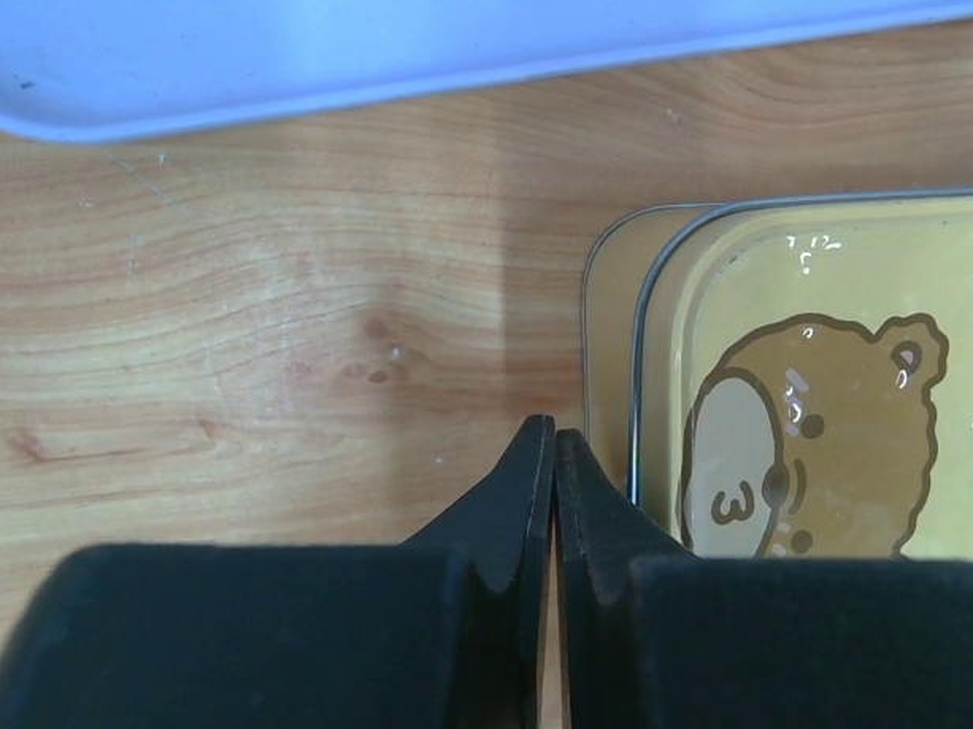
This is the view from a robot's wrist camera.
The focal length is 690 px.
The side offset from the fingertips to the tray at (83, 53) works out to 9.3 centimeters to the left.
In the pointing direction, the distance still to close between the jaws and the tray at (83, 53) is 4.6 centimeters.
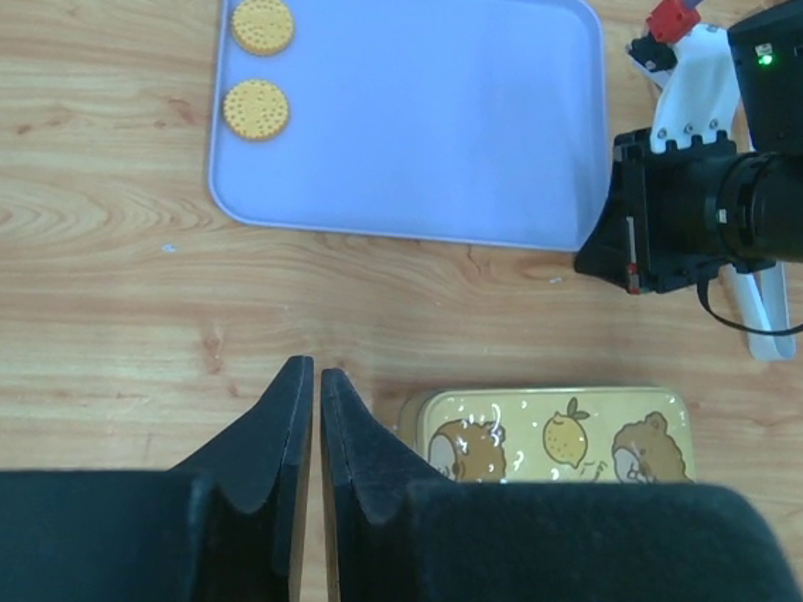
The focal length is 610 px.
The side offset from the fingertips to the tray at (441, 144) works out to 9.1 centimeters to the right.
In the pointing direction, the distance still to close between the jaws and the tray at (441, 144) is 31.6 centimeters.
